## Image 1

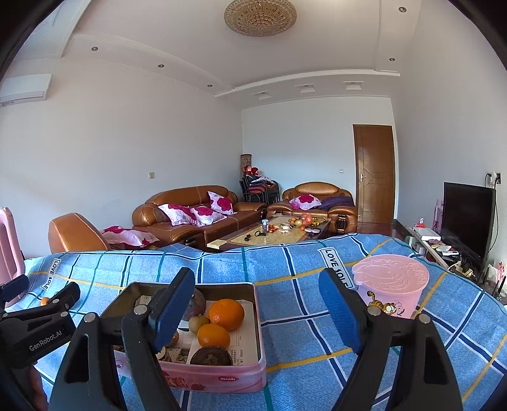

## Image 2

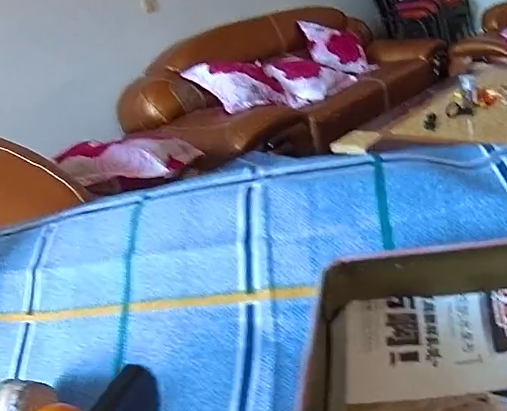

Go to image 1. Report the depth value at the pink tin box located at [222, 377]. 0.12 metres
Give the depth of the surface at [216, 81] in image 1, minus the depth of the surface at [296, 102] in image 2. 0.66 metres
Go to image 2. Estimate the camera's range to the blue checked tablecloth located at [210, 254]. 0.27 metres
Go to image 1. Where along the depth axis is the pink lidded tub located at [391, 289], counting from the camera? 0.16 metres
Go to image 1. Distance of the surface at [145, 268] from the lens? 0.31 metres
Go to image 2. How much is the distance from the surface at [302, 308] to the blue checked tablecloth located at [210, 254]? 0.06 metres
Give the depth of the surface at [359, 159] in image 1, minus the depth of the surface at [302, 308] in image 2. 3.33 metres
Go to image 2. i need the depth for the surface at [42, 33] 2.09 metres
